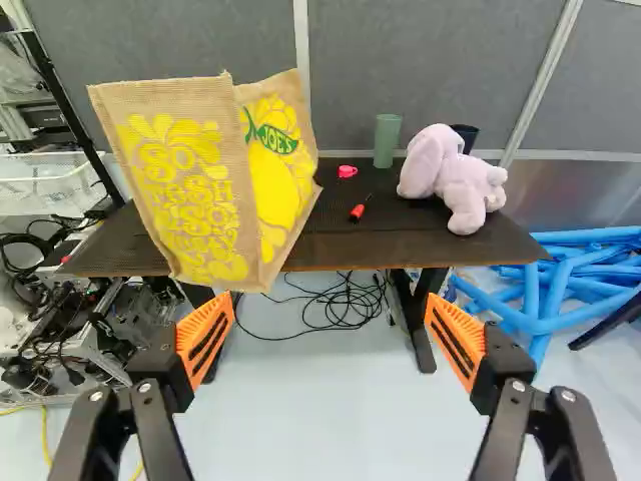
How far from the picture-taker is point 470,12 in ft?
2.287

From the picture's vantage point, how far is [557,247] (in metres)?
1.154

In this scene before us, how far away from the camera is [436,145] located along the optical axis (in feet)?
1.895

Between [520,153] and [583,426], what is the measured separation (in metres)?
1.315

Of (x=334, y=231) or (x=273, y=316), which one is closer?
(x=334, y=231)

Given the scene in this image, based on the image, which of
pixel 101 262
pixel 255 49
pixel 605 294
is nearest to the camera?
pixel 101 262

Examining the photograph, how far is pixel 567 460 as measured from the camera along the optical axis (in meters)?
0.082

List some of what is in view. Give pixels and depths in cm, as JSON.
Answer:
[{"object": "purple toy", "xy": [436, 165], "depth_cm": 59.1}, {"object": "long table", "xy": [371, 252], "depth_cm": 54.3}, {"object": "dark cup", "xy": [468, 135], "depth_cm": 68.2}, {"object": "green cup", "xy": [388, 140], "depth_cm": 82.9}, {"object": "bag", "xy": [195, 191], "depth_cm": 29.4}]

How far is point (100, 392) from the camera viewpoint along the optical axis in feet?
0.339

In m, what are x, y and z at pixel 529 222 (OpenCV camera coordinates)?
(1.061, -0.147, 1.271)

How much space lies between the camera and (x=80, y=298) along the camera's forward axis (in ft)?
2.419

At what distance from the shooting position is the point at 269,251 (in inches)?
15.89

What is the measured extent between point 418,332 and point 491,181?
2.299ft

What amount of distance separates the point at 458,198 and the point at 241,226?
503mm

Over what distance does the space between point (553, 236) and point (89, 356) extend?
6.038ft

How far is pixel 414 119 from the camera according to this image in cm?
89.7

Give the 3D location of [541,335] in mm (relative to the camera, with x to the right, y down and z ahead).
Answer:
(841, 337, 947)
